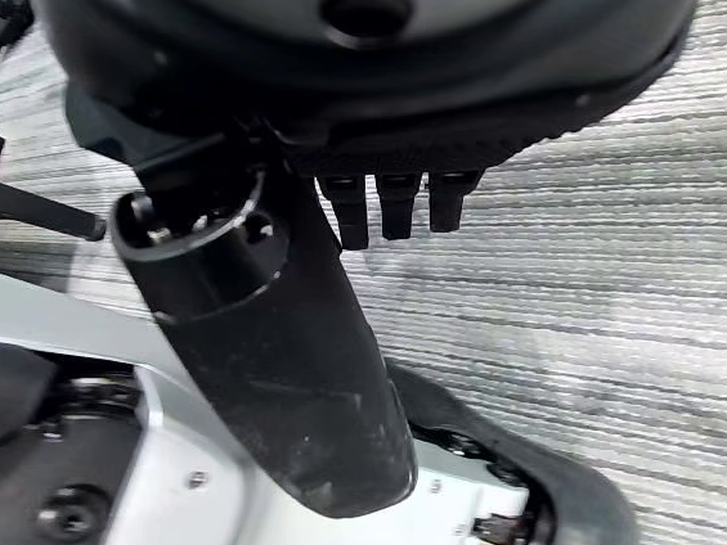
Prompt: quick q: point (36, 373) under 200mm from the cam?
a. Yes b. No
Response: a

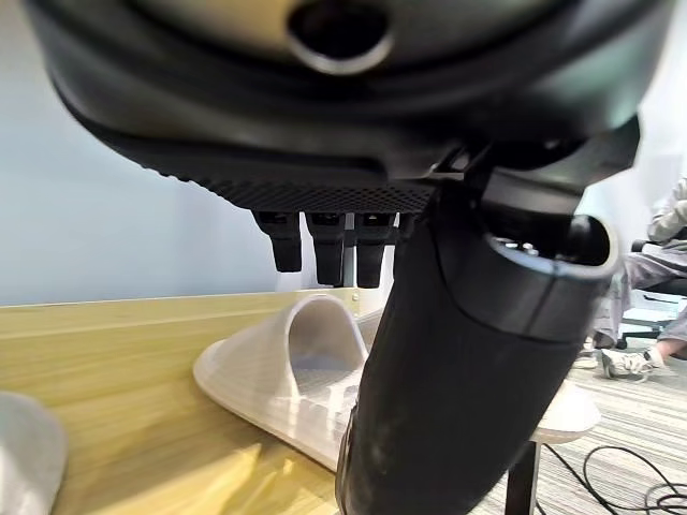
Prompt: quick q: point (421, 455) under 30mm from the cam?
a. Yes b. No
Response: b

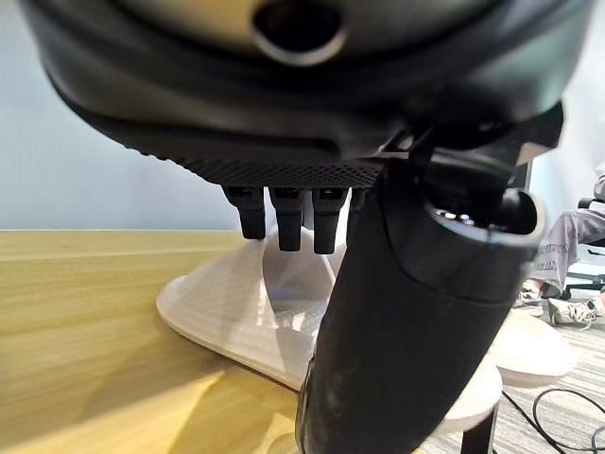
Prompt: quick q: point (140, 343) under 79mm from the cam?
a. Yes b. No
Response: b

